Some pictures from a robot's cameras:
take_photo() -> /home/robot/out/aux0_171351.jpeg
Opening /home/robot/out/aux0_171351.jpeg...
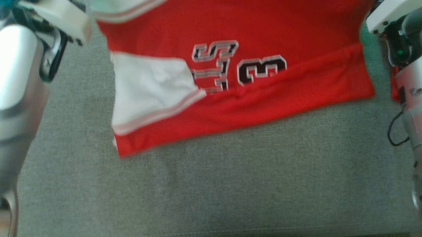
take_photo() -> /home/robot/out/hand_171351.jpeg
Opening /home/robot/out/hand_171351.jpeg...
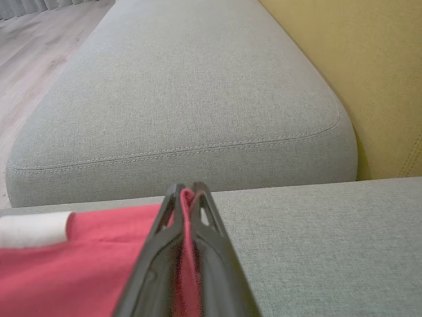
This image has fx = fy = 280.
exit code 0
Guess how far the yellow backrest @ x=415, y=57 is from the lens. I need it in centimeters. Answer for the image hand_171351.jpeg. approx. 33.2 cm
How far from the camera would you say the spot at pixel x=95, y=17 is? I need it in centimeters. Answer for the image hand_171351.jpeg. approx. 242.7 cm
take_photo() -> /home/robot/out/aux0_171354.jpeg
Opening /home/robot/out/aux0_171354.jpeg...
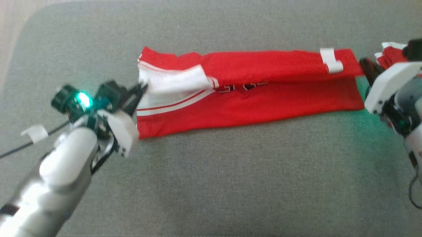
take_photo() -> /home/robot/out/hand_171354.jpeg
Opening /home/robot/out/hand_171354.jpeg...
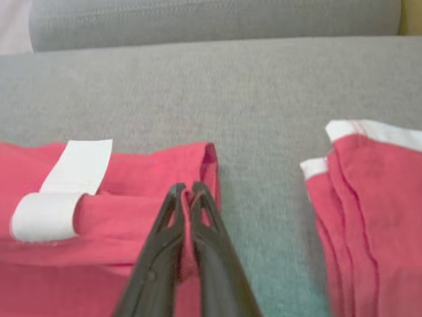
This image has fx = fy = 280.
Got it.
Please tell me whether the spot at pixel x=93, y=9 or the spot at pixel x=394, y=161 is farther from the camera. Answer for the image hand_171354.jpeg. the spot at pixel x=93, y=9
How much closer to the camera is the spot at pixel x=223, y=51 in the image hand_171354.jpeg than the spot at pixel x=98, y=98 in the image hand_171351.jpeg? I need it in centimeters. 20.0 cm
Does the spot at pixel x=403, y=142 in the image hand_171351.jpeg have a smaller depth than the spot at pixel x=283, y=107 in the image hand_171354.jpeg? no
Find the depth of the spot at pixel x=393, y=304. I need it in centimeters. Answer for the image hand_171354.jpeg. approx. 10.0 cm
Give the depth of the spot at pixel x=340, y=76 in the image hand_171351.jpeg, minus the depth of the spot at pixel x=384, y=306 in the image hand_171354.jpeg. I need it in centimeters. 38.2 cm
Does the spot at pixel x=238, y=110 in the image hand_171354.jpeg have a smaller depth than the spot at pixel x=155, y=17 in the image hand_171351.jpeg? yes
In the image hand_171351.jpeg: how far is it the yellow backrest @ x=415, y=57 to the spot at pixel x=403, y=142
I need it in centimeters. approx. 10.6 cm
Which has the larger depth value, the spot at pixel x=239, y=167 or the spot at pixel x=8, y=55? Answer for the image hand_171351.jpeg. the spot at pixel x=8, y=55
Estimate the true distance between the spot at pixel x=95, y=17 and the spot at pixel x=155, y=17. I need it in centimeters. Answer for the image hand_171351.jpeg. approx. 206.0 cm
